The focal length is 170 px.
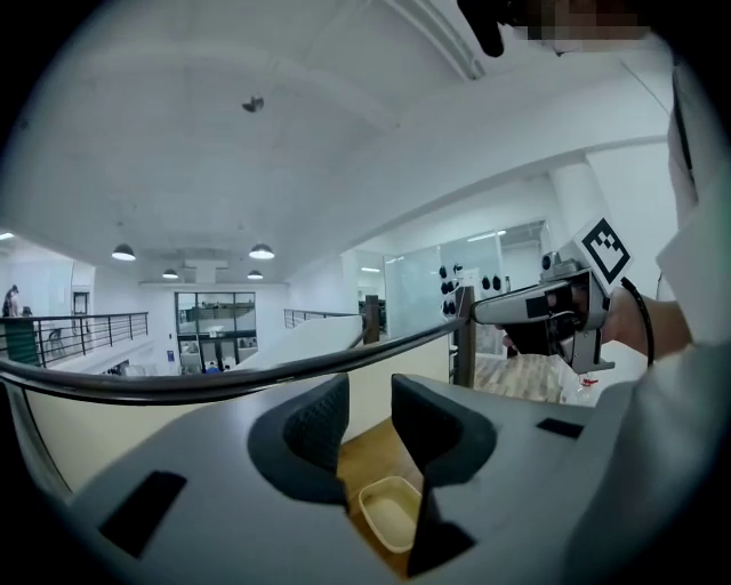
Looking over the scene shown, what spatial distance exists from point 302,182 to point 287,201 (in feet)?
2.197

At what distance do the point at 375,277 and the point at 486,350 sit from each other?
284.5 centimetres

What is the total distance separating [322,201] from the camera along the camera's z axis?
326.9 cm

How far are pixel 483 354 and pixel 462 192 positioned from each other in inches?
115.31

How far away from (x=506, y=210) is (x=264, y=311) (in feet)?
21.841

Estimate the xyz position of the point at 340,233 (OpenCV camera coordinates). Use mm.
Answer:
(-450, -921, 2732)

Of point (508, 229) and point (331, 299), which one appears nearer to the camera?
point (508, 229)

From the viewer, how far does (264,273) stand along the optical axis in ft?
16.872

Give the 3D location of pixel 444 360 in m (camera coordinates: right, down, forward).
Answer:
(0.434, 0.404, 0.892)

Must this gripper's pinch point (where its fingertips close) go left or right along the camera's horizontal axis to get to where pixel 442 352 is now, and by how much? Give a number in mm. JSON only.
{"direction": "right", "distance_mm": 402}

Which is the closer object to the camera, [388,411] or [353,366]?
[353,366]

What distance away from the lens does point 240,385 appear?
0.344 meters

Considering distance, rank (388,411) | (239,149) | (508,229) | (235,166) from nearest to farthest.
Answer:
(388,411), (239,149), (235,166), (508,229)

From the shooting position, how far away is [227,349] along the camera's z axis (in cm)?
453.0

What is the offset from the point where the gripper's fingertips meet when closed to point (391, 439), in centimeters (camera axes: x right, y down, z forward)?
(6.8, 44.7, 35.5)

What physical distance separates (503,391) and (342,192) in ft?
12.279

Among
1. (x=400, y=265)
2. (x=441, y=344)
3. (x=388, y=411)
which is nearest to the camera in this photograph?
(x=388, y=411)

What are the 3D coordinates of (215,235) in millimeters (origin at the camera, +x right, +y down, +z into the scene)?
(-3994, -1404, 3517)

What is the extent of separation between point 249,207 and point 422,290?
4211 mm

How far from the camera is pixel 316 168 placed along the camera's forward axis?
2492 millimetres

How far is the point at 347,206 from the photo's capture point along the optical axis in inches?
101.12

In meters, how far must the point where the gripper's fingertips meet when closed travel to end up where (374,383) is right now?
0.534

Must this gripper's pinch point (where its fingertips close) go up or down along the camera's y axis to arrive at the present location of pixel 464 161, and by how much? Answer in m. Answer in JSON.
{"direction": "up", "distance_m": 1.200}

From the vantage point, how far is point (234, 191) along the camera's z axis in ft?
8.198

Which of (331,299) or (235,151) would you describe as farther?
(331,299)

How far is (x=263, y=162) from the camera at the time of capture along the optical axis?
2.107 m

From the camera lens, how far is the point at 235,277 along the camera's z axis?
190.44 inches
